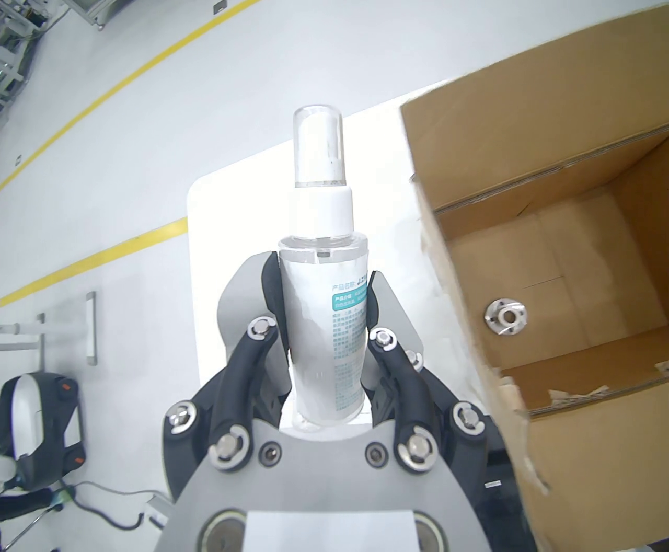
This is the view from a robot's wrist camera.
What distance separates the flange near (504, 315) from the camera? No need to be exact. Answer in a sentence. It's 372 mm away.
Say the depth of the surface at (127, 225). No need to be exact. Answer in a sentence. Its depth is about 1526 mm.
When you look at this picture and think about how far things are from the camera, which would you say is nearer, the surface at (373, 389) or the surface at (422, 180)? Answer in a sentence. The surface at (373, 389) sits closer.
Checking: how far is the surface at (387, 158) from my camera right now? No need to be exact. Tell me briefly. 440 mm, roughly.
